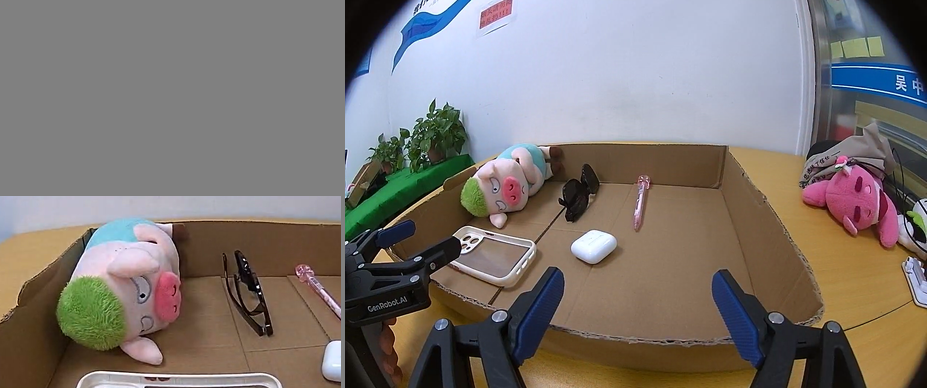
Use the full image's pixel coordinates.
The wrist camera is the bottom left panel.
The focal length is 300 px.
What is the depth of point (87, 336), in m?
0.221
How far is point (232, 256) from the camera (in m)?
0.397
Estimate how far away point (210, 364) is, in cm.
25.0
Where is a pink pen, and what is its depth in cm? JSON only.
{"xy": [329, 300], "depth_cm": 32.6}
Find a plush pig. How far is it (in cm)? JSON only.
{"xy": [124, 296], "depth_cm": 22.9}
